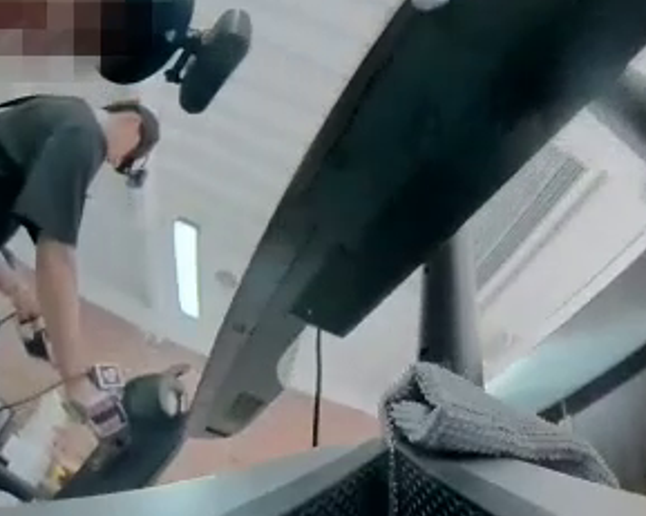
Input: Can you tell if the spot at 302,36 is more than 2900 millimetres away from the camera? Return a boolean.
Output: false
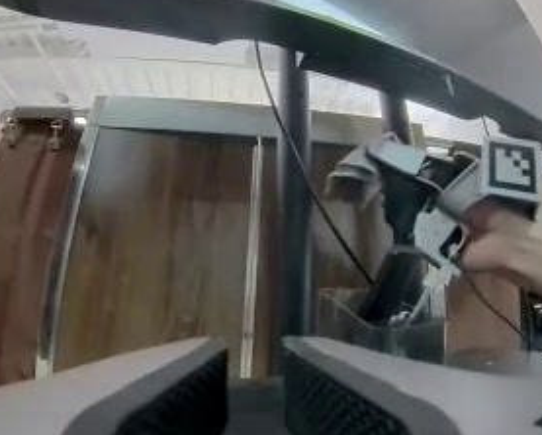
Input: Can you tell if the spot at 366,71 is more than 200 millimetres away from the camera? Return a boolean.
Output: true
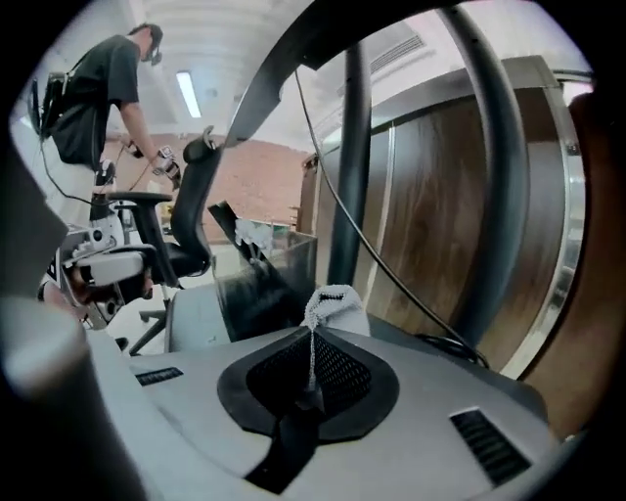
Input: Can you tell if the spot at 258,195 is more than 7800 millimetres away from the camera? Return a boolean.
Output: false
